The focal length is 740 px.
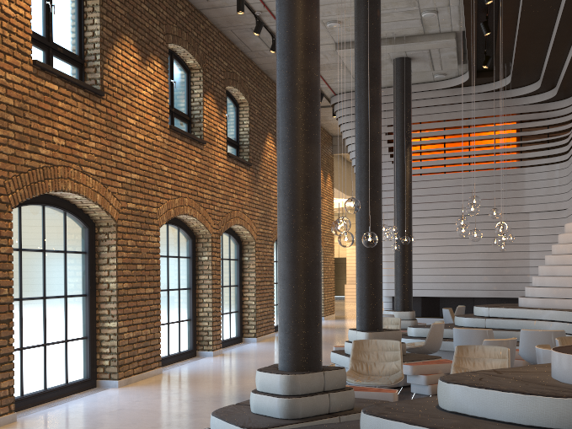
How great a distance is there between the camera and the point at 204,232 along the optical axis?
13516mm

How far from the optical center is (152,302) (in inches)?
431

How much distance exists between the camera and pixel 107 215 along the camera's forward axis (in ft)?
31.9

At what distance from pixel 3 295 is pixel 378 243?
5.22 metres

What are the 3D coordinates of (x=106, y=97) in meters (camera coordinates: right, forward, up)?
(-2.36, 9.82, 1.53)

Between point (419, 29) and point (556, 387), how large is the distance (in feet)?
37.9

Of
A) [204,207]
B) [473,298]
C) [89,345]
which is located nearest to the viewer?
[89,345]

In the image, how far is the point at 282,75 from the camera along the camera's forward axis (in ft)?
20.9

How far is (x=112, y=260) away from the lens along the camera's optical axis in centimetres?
988

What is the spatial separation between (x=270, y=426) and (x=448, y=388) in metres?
1.89

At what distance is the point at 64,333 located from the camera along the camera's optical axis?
30.2 feet

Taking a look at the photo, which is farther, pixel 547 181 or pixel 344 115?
pixel 344 115

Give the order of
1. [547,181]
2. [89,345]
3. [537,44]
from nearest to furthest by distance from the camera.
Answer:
[89,345]
[537,44]
[547,181]

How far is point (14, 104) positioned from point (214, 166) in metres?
6.25

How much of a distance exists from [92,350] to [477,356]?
501 centimetres

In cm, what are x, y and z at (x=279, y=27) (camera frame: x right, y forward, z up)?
(-6, 642, 157)

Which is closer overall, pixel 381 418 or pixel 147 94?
pixel 381 418

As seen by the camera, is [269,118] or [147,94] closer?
[147,94]

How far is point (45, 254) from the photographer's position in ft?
29.1

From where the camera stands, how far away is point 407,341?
1300cm

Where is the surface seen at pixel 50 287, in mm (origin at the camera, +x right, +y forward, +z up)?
(-2888, 8924, -893)

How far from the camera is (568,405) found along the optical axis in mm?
3704

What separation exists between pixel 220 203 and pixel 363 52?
4641 mm
